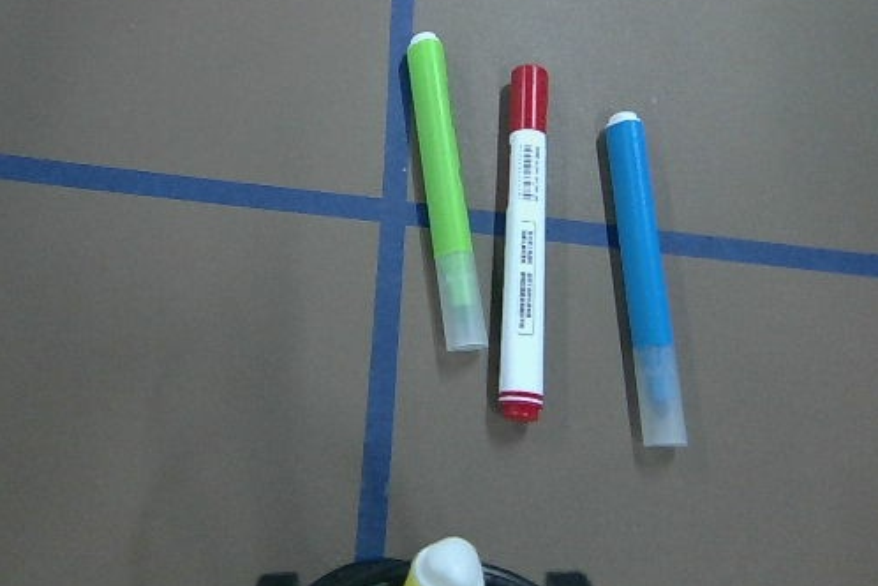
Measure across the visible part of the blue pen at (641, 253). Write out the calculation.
Real span ~ 13.1 cm
Edges: (624, 111), (665, 446)
Apparent span = sqrt((665 - 624)**2 + (446 - 111)**2) = 337 px
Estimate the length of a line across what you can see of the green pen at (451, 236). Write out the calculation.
Real span ~ 13.2 cm
Edges: (422, 32), (468, 350)
Apparent span = sqrt((468 - 422)**2 + (350 - 32)**2) = 321 px
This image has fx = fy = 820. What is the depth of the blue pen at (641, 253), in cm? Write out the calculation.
Depth = focal length * real span / apparent span = 820 * 13.1 / 337 = 31.9 cm
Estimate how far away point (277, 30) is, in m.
0.349
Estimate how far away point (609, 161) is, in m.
0.342
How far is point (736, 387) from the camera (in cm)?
31.1
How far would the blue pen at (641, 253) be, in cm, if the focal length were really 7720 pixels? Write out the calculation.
Depth = focal length * real span / apparent span = 7720 * 13.1 / 337 = 300.1 cm
